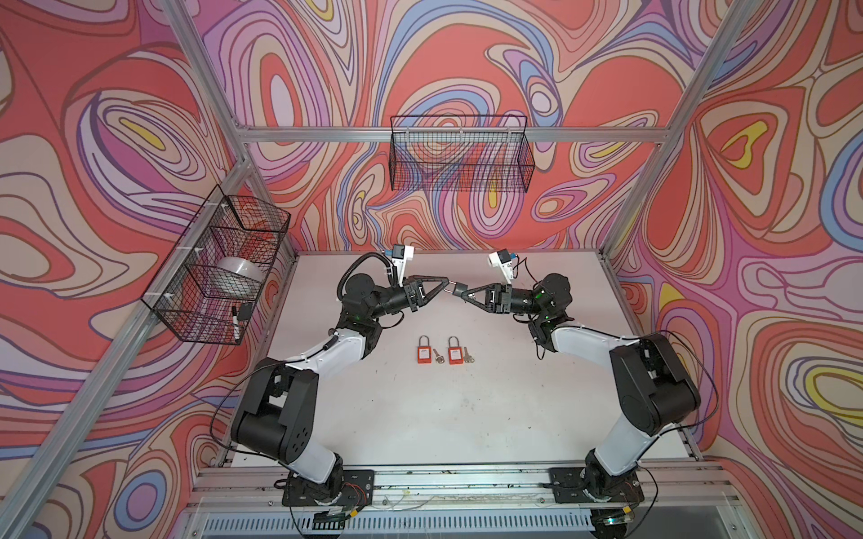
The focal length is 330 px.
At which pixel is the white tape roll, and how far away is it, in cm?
(235, 267), 75.3 cm
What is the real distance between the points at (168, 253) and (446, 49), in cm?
76.8
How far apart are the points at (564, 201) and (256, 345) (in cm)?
111.5
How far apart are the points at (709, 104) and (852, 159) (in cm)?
38.0
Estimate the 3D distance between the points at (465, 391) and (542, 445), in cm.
22.8
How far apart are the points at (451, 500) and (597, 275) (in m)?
0.889
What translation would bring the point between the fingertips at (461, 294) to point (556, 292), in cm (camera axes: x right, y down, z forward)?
18.7, -0.6, -8.3
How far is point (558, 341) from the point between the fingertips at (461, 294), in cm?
22.9
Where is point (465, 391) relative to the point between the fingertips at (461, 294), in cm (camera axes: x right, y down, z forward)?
2.3, 27.2, 14.7
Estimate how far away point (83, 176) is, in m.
0.525
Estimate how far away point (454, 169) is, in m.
1.040
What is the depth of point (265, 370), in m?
0.469
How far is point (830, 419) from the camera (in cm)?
56.2
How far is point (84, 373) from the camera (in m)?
0.526
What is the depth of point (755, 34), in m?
0.716
